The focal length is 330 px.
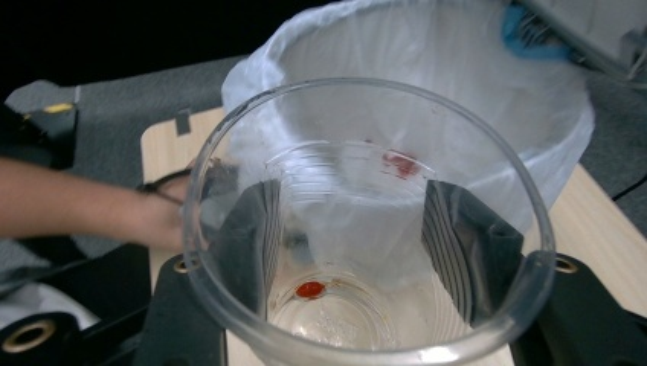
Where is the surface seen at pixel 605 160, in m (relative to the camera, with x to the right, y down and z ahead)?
(1.028, -0.079, 1.199)

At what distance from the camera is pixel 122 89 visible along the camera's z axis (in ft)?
4.601

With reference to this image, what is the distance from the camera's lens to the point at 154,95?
4.528 feet

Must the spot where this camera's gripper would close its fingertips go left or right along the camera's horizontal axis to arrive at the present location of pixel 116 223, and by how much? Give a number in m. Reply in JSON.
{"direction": "left", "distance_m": 0.223}

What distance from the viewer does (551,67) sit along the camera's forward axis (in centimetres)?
23.1

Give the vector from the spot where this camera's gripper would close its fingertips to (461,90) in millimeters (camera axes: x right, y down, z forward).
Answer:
(125, -96, 208)

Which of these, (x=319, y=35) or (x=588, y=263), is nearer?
(x=319, y=35)

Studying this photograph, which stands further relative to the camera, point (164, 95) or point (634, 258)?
point (164, 95)

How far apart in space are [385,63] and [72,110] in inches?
58.37

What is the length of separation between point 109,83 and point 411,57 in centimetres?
151.6

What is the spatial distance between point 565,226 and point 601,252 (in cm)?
4.7

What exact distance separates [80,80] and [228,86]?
4.165ft

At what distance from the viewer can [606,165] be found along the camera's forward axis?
3.904 feet

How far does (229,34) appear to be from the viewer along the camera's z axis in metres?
1.156

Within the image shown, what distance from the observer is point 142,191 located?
1.158ft

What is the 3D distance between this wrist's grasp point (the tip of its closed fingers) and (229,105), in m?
0.180

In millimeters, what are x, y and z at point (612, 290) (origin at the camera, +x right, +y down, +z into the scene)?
(338, 126, 385)

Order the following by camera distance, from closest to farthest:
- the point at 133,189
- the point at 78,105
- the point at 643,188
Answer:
the point at 133,189
the point at 643,188
the point at 78,105

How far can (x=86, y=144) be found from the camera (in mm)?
1264

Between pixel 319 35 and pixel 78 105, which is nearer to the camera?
pixel 319 35

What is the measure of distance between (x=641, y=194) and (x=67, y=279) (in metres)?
1.611

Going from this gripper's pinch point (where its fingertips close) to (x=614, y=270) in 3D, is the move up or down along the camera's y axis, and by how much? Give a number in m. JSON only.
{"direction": "down", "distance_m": 0.099}

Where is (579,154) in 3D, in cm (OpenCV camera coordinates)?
(15.9, -1.7, 20.4)

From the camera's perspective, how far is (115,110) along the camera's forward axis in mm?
1345

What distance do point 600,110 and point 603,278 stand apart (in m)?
1.264

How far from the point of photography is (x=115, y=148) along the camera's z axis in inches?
49.26

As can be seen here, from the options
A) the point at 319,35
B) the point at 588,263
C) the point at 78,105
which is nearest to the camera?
the point at 319,35
